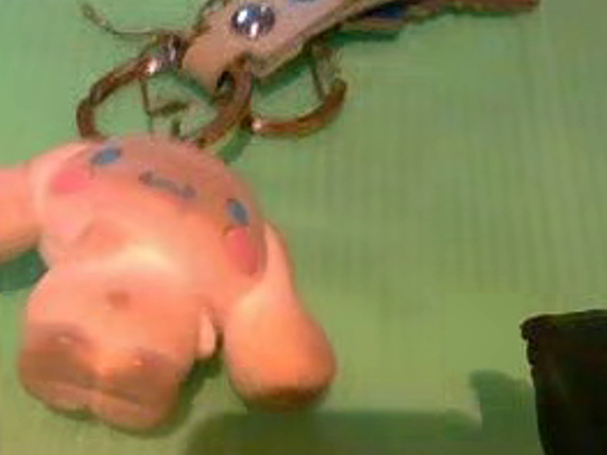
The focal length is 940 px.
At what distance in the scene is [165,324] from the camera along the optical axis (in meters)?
0.109

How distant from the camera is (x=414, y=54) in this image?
0.173 metres

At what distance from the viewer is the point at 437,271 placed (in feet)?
0.478

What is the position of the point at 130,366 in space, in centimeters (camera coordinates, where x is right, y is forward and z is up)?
(-2.0, 10.7, -1.6)

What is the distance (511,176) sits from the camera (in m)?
0.160

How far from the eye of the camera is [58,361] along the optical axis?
4.21 inches

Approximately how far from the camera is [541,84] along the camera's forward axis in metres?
0.175

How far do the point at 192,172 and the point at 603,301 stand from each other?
0.068 m

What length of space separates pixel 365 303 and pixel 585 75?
0.226 feet

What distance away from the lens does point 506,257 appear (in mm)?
150

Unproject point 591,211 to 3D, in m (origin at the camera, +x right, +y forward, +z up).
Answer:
(0.046, 0.160, 0.002)

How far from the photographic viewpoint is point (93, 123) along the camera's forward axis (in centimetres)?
14.7

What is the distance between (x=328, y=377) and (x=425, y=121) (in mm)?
59

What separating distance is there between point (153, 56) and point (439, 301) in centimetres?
6.1

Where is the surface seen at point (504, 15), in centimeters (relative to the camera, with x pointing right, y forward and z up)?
(3.7, 18.4, 4.0)

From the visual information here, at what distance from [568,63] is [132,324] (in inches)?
4.21

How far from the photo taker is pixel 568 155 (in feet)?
0.544
